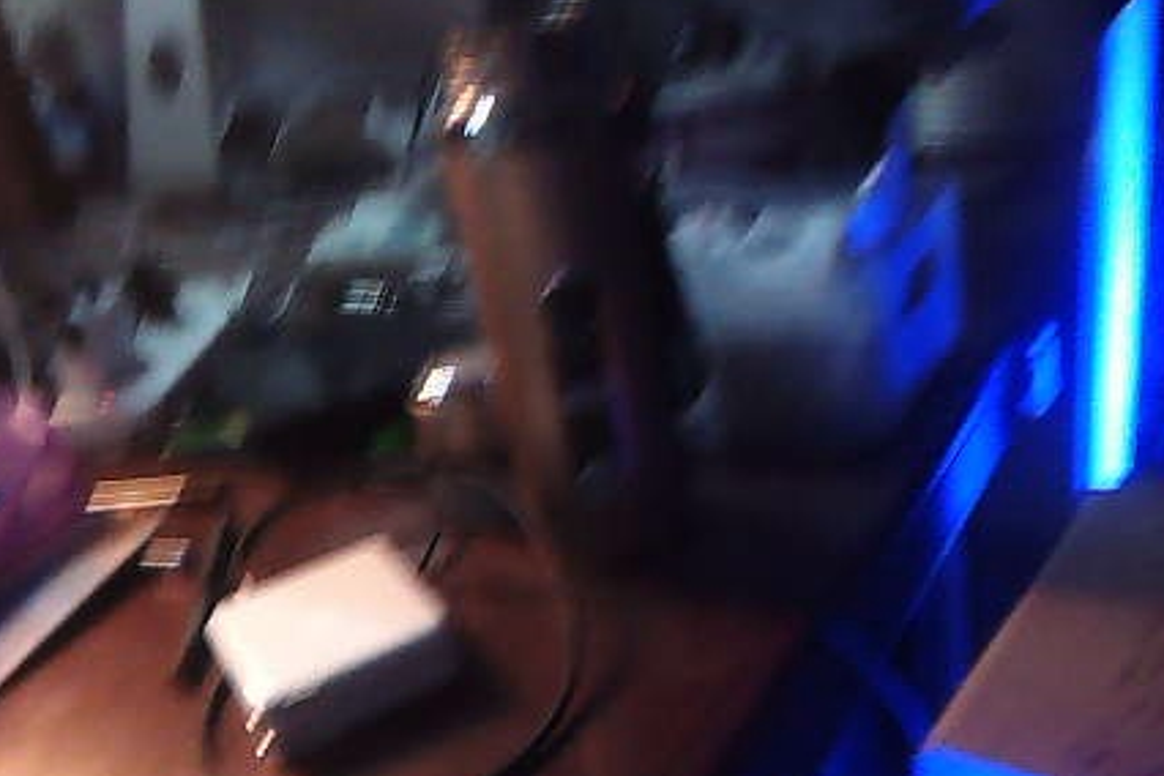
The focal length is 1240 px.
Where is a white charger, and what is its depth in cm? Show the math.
Location: (340, 638)
Endpoints: (233, 690), (435, 592)
Size in the image = sqrt((435 - 233)**2 + (690 - 592)**2) = 225 px
Real size ~ 8.4 cm
Distance from the camera = focal length * real size / size in the image = 1240 * 8.4 / 225 = 46.3 cm
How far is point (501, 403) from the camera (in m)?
0.532
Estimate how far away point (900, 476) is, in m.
0.546
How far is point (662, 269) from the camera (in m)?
0.486
